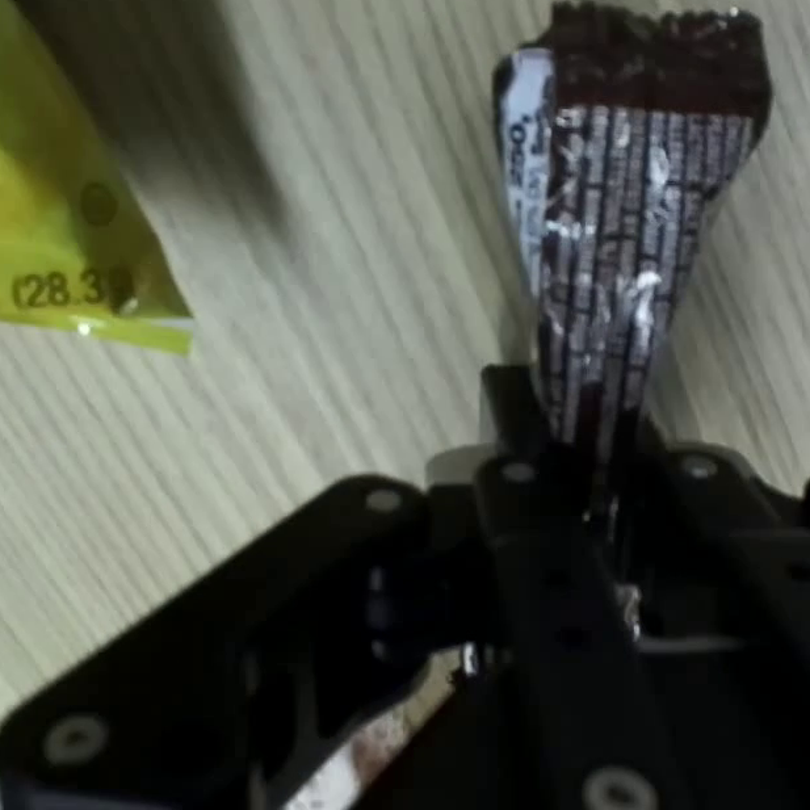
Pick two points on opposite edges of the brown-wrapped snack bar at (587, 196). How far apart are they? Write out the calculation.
Actual size: about 2.7 cm
Edges: (501, 158), (697, 246)
Size in pixels = sqrt((697 - 501)^2 + (246 - 158)^2) = 215 px
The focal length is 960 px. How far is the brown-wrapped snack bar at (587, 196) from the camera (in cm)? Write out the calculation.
Distance = focal length * actual size / size in pixels = 960 * 2.7 / 215 = 12.1 cm
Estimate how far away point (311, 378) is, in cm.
19.2
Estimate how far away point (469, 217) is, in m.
0.17
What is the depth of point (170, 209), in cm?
18.2
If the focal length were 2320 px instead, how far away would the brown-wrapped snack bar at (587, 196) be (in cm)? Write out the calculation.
Distance = focal length * actual size / size in pixels = 2320 * 2.7 / 215 = 29.1 cm
